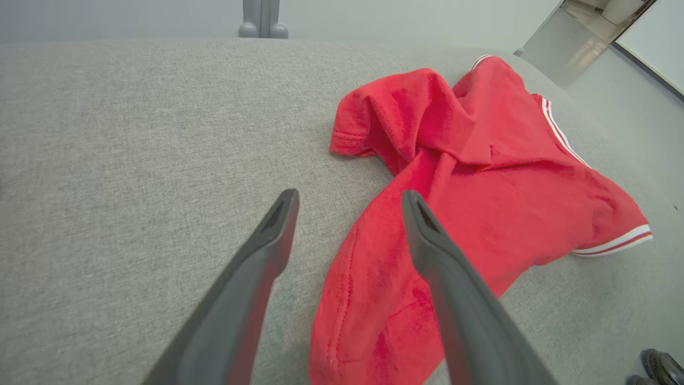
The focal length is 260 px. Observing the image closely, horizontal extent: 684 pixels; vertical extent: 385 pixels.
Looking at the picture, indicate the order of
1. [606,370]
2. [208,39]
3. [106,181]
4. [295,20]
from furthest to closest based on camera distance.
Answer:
[295,20] > [208,39] > [606,370] > [106,181]

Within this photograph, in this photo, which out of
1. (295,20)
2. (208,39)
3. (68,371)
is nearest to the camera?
(68,371)

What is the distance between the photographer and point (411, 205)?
3.72 inches

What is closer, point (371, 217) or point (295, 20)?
point (371, 217)

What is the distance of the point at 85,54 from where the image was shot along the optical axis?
0.727 ft

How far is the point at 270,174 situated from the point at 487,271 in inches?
6.66

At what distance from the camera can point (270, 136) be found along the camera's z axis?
0.696 ft

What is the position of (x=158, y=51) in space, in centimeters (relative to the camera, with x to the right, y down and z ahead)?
(-17.9, -13.1, 24.7)

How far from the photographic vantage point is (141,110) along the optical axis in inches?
7.66

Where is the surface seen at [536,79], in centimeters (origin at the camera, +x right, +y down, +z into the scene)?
(37.6, -20.3, 48.9)

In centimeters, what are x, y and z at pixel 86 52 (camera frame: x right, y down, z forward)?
(-23.4, -12.1, 22.4)

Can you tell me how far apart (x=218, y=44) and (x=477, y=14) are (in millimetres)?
813

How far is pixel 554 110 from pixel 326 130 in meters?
0.419

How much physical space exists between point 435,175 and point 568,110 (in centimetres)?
44.2

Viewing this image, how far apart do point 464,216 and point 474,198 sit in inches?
0.93

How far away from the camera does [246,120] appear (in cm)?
21.6

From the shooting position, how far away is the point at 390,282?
147mm

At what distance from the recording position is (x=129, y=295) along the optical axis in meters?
0.131

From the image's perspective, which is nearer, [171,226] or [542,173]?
[171,226]

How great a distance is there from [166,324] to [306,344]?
73mm

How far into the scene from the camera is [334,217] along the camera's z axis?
0.187m

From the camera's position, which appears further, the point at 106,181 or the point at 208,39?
the point at 208,39

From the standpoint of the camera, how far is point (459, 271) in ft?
0.229
